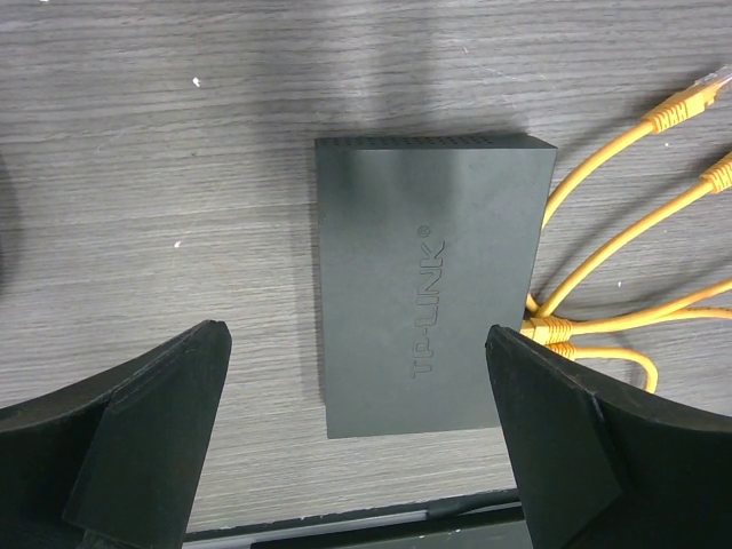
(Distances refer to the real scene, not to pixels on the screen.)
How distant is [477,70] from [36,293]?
226mm

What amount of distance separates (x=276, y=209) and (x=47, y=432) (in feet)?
0.503

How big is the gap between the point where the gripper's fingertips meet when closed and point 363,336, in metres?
0.069

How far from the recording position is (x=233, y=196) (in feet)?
0.661

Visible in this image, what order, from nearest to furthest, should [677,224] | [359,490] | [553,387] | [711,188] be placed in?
[553,387] → [711,188] → [677,224] → [359,490]

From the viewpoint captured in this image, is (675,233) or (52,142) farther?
(675,233)

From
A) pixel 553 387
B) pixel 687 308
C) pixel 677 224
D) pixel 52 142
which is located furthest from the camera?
pixel 687 308

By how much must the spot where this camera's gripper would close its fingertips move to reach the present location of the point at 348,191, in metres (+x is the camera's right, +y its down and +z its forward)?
(-0.004, -0.053, 0.033)

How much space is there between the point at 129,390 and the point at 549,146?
0.174 metres

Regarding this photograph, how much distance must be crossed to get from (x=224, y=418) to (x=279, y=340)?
64 mm

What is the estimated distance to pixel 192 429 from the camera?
0.385ft

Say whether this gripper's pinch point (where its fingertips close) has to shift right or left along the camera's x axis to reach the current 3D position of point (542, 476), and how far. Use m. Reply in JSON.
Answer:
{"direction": "right", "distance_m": 0.045}

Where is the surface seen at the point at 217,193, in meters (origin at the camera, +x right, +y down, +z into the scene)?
(-0.067, -0.037, 0.200)

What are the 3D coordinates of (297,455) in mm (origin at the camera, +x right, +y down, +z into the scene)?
(-44, 114, 285)

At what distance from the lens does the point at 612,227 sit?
0.236 m

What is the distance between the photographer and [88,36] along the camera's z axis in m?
0.166

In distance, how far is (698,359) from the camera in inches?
11.55

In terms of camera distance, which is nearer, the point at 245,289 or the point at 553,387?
the point at 553,387

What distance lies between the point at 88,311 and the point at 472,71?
0.212 meters

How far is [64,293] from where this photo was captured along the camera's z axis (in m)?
0.213

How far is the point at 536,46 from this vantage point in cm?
18.8

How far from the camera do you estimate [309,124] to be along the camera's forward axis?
19.1 centimetres

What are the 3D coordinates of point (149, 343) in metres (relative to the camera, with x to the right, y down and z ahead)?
(-0.113, 0.035, 0.232)

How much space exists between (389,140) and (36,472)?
6.49 inches

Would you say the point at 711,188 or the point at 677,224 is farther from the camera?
the point at 677,224

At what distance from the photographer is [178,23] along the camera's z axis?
168mm

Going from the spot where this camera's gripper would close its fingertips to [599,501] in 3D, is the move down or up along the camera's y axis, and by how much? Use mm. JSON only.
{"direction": "down", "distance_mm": 22}
